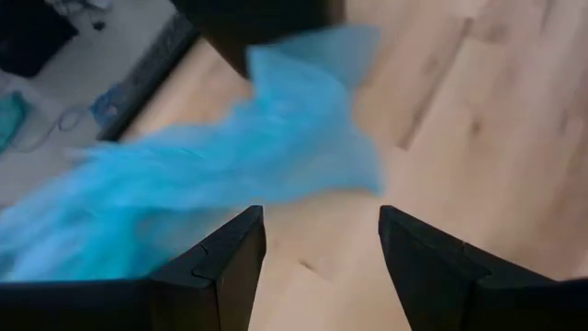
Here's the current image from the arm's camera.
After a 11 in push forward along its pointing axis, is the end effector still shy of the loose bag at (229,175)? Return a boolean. false
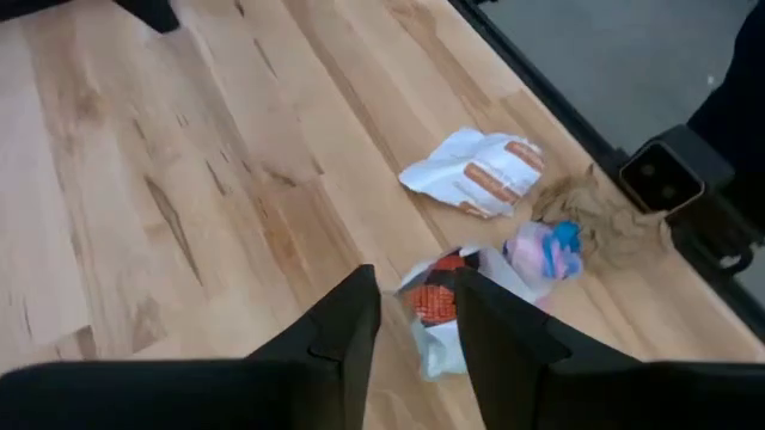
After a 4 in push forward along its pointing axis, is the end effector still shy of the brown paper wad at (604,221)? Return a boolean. true
